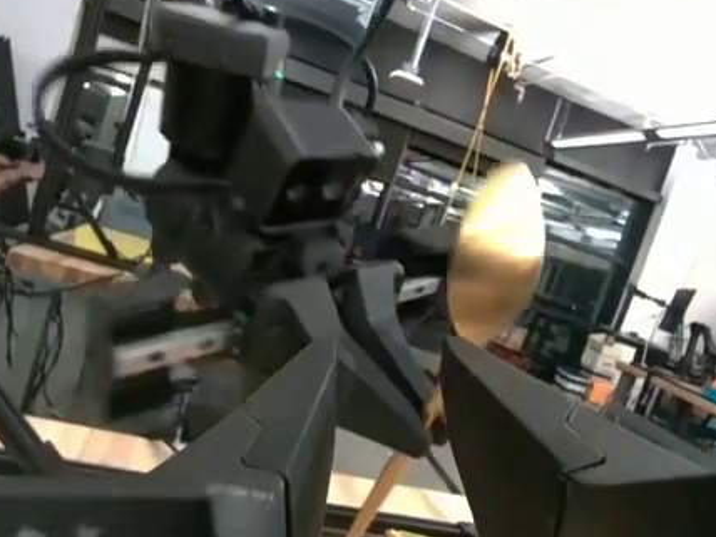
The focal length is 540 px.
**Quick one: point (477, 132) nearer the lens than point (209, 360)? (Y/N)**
N

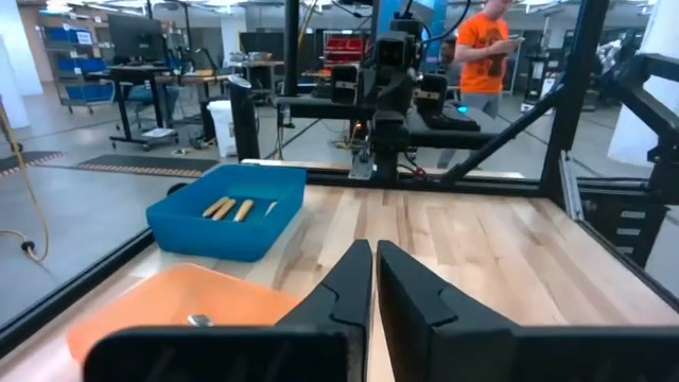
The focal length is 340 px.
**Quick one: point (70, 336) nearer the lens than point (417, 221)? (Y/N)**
Y

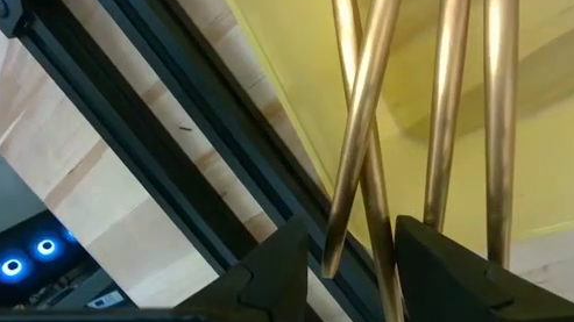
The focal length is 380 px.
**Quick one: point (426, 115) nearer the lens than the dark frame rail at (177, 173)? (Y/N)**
Y

